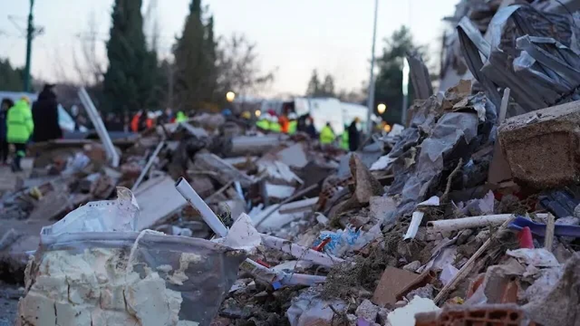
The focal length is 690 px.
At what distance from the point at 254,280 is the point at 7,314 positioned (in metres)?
2.37

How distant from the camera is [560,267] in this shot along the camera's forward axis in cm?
335

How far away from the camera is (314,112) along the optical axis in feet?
108

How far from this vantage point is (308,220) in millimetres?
7512

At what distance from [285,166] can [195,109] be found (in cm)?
2594

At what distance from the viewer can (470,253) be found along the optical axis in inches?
171

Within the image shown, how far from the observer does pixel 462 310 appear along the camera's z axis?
117 inches

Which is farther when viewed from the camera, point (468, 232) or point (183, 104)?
point (183, 104)

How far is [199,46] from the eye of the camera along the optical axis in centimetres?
3981

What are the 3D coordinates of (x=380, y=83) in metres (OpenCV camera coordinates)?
(5.60, -4.90, 42.75)

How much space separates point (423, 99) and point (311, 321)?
15.2ft

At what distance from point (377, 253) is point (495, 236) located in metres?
0.94

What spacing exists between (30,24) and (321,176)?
2410 centimetres

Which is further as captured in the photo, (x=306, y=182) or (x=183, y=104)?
(x=183, y=104)

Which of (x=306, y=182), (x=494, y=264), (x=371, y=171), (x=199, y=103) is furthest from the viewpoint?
(x=199, y=103)

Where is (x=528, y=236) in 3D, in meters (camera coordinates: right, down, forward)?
(1.35, 0.41, 3.91)

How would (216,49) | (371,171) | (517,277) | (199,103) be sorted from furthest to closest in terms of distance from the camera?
(216,49) > (199,103) > (371,171) > (517,277)

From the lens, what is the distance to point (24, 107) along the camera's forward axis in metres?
15.4

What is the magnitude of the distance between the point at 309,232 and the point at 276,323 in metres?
1.93

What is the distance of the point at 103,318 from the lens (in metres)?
3.72

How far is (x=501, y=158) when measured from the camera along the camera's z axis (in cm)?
530

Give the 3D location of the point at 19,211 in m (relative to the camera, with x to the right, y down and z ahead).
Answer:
(-4.22, 0.75, 10.77)
